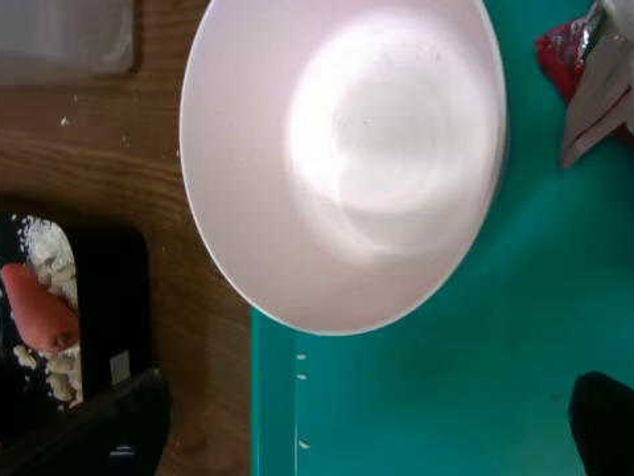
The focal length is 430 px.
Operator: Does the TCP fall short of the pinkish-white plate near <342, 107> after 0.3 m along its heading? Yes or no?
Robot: no
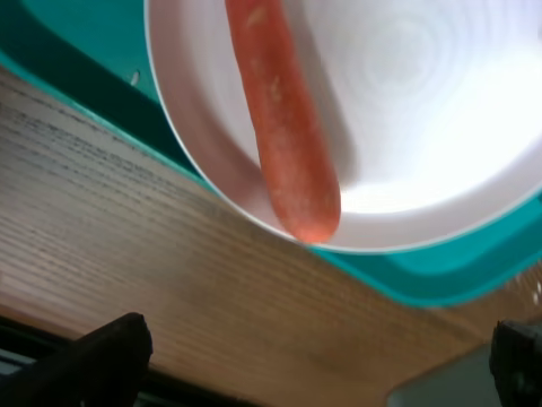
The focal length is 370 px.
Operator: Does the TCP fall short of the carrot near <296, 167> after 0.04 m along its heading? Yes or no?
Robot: yes
